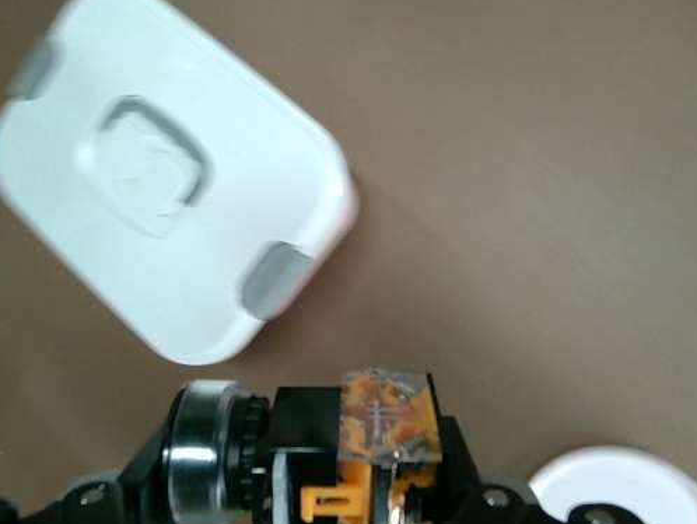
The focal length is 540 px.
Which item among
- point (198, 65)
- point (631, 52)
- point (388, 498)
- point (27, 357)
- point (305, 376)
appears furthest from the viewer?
point (27, 357)

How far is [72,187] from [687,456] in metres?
0.614

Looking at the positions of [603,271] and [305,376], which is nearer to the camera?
[603,271]

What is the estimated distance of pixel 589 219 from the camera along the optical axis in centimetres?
51.4

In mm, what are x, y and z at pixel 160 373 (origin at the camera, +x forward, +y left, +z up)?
(647, 223, -132)

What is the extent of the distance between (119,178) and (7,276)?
35.0 centimetres

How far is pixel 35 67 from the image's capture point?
503 millimetres

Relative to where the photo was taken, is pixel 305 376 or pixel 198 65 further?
pixel 305 376

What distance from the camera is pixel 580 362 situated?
51.8cm

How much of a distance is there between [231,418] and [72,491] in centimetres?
3.6

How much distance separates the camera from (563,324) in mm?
522

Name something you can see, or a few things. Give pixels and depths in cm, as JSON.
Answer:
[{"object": "orange switch", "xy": [381, 444], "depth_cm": 12.4}]

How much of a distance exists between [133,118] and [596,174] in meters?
0.432

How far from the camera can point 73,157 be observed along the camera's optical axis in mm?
494

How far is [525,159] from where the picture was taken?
1.740 ft

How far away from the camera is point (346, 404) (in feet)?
0.446

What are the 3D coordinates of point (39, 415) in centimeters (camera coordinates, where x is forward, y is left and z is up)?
(69.6, 39.5, -19.6)

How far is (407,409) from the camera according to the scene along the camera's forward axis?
0.450 ft
